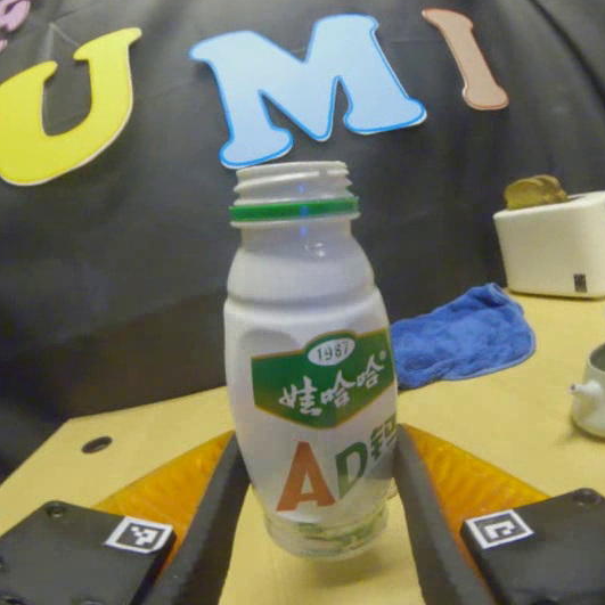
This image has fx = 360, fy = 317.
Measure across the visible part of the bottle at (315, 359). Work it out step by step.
Actual size ≈ 4.8 cm
Edges: (227, 371), (390, 350)
Size in pixels = sqrt((390 - 227)^2 + (371 - 350)^2) = 164 px
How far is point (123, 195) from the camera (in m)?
0.489
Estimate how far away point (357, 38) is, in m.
0.513
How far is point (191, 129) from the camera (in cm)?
49.5
